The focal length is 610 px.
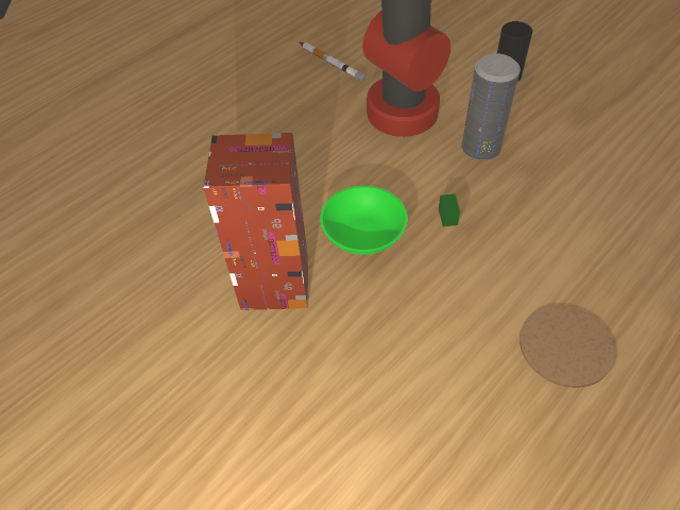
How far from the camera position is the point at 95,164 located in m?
0.835

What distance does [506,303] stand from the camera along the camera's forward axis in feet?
2.223

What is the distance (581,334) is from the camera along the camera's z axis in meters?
0.646

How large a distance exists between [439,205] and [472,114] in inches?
4.86

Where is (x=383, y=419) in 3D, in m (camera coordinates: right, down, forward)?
(0.043, 0.162, 0.601)

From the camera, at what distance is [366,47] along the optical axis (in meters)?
0.791

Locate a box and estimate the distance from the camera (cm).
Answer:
(259, 218), 55.8 cm

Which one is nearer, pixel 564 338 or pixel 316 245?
pixel 564 338

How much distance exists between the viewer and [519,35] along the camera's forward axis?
0.851 m

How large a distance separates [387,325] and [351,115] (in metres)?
0.354

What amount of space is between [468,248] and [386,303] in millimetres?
126

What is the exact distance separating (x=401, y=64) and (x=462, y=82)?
7.72 inches

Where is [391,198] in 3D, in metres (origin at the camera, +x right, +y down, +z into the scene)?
(0.063, -0.069, 0.741)

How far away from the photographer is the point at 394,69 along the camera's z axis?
76.9 centimetres

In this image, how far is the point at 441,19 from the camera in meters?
1.020

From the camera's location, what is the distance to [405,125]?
32.56 inches

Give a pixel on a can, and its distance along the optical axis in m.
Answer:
(490, 105), 0.737 m

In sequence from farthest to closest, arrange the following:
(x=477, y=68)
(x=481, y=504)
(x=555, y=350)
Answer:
1. (x=477, y=68)
2. (x=555, y=350)
3. (x=481, y=504)

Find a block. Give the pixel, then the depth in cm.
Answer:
(448, 209), 73.0 cm

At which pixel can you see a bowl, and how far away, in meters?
[363, 219], 0.753 meters

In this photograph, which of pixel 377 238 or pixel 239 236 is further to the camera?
pixel 377 238
